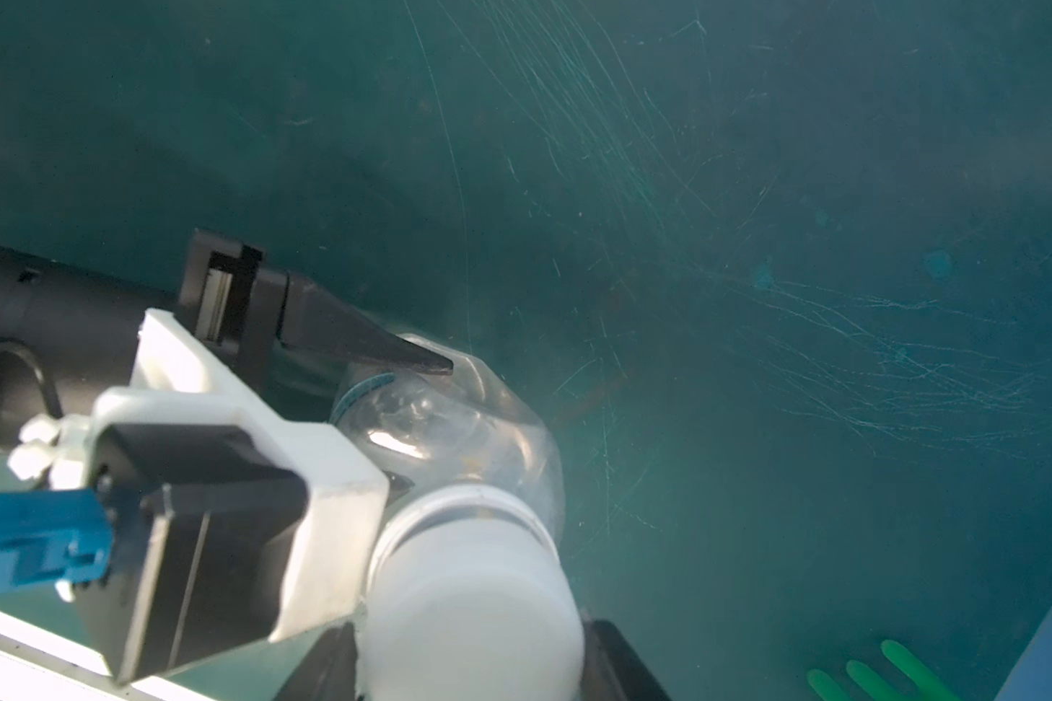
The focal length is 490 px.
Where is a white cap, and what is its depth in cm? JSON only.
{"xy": [474, 626], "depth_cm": 8.6}
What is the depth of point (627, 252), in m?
0.26
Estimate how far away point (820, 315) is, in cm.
28.6
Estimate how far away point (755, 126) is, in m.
0.26
